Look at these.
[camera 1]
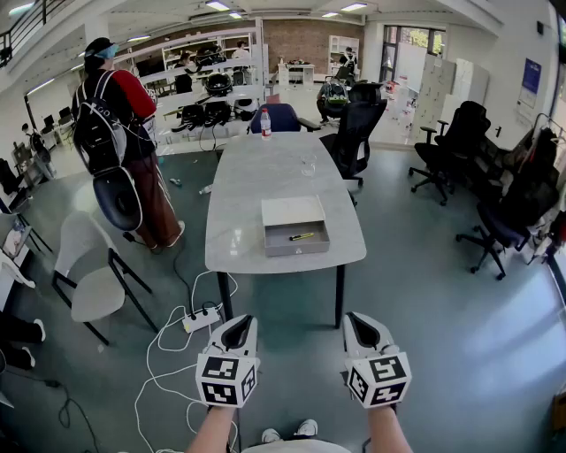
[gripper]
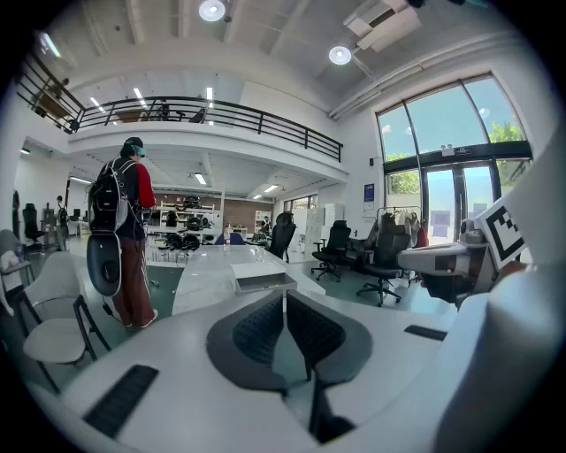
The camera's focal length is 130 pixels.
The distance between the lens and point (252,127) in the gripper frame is 263 centimetres.
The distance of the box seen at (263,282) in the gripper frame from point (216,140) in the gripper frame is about 276 centimetres.
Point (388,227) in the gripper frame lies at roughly 206 centimetres from the camera.
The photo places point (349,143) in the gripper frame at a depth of 353 centimetres.
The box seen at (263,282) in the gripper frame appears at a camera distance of 61 centimetres.
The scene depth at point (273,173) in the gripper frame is 396 centimetres.
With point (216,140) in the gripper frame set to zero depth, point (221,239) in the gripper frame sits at -43 centimetres.
